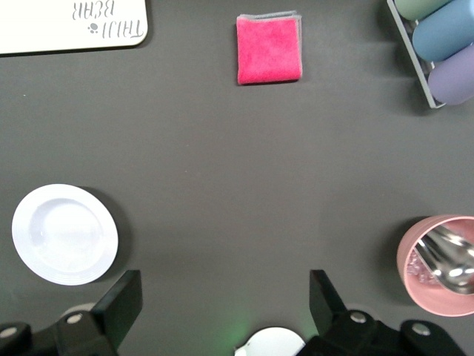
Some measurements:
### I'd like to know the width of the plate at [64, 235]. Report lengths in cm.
22.7 cm

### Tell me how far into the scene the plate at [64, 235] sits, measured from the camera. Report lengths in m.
0.615 m

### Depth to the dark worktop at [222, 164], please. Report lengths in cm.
58.6 cm

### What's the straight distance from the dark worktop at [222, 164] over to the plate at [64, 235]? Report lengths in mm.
376 mm

